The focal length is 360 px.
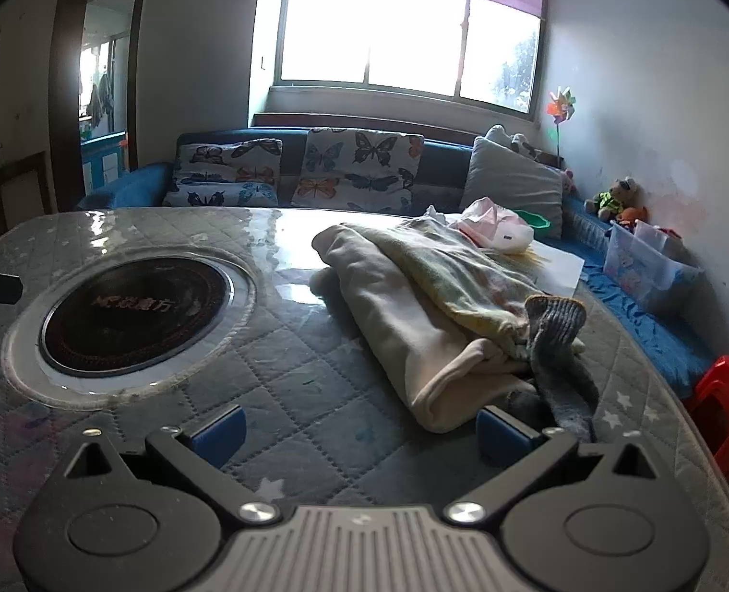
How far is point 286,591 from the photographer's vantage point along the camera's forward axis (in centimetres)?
3.5

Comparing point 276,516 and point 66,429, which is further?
point 66,429

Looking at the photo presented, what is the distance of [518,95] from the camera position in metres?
2.47

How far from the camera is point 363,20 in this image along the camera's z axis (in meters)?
2.19

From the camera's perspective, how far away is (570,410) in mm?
212

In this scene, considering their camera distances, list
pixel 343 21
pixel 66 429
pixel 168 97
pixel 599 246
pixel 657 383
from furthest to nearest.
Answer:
pixel 343 21 → pixel 168 97 → pixel 599 246 → pixel 657 383 → pixel 66 429

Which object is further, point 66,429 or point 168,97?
point 168,97

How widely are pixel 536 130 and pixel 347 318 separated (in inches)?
114.86

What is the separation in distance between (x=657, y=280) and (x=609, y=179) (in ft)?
2.94

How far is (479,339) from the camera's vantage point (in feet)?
0.85

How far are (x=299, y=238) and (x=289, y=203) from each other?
1.36 meters

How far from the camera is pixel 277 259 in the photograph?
1.451ft

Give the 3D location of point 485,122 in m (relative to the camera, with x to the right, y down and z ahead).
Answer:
(0.937, -1.369, 2.440)

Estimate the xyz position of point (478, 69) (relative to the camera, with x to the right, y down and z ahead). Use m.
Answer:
(0.925, -1.868, 2.382)

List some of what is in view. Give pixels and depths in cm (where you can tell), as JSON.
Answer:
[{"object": "clear storage box", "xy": [644, 268]}, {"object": "white sheet", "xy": [558, 268], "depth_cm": 52.8}, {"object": "red stool", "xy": [721, 398]}, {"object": "quilted grey table", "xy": [284, 373], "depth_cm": 26.7}]

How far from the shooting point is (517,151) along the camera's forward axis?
1876mm

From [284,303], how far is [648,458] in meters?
0.33

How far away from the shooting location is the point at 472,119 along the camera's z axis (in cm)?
242.8
